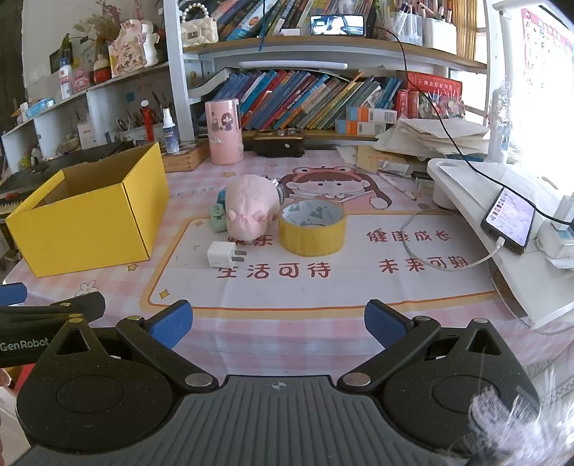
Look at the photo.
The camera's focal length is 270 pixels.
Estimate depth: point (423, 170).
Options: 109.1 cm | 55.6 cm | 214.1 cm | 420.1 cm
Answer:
55.6 cm
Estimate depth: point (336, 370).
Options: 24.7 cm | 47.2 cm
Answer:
24.7 cm
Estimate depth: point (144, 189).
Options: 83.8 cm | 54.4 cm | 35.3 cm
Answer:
35.3 cm
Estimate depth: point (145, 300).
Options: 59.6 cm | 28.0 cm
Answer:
28.0 cm
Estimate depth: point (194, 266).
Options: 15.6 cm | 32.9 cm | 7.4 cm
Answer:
32.9 cm
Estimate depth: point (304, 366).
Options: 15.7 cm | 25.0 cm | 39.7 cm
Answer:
25.0 cm
